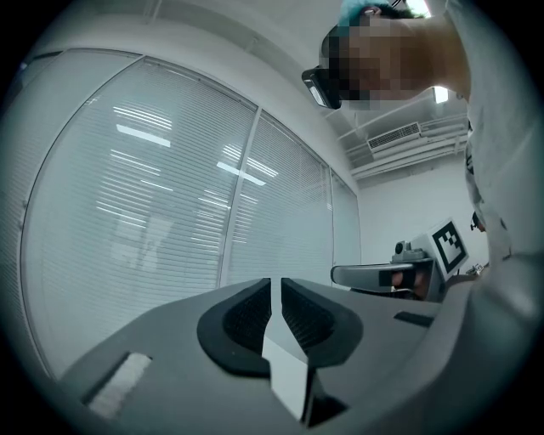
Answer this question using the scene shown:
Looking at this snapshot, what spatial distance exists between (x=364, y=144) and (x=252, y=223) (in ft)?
8.375

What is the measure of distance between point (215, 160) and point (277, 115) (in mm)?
815

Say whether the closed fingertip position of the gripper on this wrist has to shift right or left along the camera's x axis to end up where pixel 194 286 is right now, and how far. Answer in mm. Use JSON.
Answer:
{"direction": "left", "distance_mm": 361}

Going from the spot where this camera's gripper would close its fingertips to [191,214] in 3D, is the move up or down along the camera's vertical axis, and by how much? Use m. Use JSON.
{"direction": "up", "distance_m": 0.063}

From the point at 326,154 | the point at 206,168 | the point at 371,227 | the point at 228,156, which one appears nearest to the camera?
the point at 206,168

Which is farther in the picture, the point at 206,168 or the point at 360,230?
the point at 360,230

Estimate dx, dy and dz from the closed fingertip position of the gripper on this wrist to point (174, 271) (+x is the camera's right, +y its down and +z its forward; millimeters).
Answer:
(-427, 180, 333)

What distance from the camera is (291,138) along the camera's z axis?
112.5 centimetres

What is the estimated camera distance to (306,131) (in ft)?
4.252

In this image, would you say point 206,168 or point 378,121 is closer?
point 206,168

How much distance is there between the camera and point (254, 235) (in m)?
0.710

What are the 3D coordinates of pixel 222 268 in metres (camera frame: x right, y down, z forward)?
(-0.232, 0.234, 0.539)

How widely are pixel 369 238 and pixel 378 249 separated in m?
0.243

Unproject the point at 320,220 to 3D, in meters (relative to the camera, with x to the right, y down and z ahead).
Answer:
(0.435, 0.035, 1.153)

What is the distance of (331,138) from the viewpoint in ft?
5.966

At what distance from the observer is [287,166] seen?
1002 mm

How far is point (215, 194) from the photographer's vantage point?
2.017 feet

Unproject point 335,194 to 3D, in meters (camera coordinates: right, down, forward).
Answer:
(0.767, -0.269, 1.484)

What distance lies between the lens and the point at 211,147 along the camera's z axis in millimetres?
627

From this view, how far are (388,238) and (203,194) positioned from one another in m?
2.540

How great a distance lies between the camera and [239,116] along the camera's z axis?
0.774 m

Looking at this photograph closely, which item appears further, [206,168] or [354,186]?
[354,186]

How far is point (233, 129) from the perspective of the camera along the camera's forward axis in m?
0.731

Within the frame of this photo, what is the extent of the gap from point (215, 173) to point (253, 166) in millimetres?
254

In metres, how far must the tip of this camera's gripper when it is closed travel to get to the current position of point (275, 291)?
0.744

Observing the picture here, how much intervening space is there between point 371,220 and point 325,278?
1615mm

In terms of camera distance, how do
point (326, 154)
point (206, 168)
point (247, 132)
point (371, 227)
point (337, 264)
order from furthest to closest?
point (371, 227)
point (326, 154)
point (337, 264)
point (247, 132)
point (206, 168)
